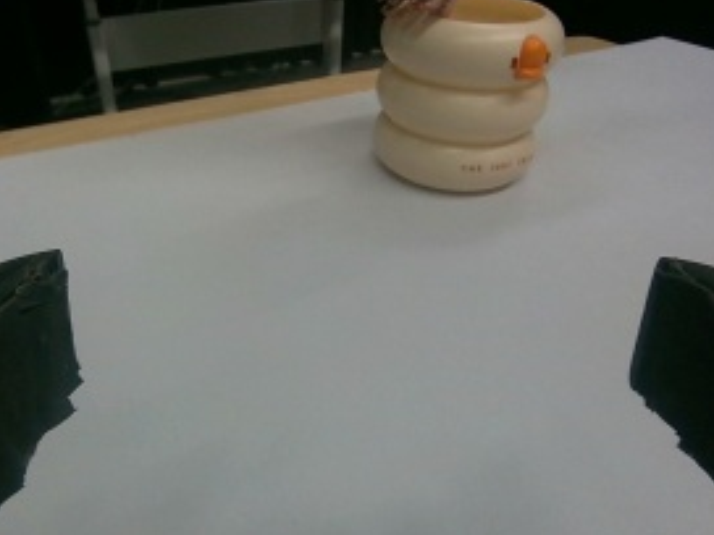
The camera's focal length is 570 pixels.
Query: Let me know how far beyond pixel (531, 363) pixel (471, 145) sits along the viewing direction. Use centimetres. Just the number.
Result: 8.8
